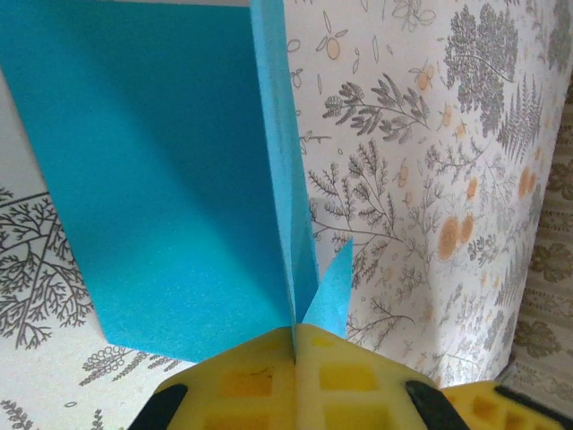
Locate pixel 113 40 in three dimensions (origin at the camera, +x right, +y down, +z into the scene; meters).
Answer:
(-0.047, -0.046, 0.091)

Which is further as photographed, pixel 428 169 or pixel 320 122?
pixel 428 169

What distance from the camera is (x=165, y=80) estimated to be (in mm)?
97

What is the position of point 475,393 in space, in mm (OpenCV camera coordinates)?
(84, 80, 156)

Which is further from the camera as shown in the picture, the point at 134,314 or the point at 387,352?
the point at 387,352

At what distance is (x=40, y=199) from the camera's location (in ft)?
0.317

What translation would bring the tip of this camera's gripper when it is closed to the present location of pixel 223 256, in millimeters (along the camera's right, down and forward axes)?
(-24, -21, 23)

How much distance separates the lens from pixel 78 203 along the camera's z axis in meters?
0.101

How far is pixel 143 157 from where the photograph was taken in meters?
0.102

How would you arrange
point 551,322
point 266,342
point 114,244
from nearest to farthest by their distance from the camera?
point 266,342 < point 114,244 < point 551,322

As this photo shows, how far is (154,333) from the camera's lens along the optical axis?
121 millimetres

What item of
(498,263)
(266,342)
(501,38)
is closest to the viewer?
(266,342)

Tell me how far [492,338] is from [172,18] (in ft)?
1.800

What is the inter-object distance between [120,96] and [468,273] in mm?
362

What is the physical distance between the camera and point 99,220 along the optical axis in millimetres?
104

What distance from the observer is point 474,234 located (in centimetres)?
34.6

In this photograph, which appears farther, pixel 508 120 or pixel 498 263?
pixel 498 263

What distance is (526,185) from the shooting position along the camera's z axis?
45.2cm

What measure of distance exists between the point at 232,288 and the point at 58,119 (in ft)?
0.237

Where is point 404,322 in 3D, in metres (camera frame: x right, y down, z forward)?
(0.090, 0.084, 0.274)

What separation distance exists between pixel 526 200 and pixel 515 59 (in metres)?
0.211

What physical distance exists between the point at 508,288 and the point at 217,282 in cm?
50.8

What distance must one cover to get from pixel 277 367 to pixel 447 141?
9.73 inches

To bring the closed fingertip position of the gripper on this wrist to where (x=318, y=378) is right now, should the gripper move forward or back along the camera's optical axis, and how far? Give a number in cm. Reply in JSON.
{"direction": "back", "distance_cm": 2.8}

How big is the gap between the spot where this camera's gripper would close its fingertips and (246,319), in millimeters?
37

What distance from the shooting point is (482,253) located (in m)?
0.376

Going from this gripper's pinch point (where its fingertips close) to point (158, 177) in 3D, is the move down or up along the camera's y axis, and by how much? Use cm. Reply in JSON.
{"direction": "up", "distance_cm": 4.6}
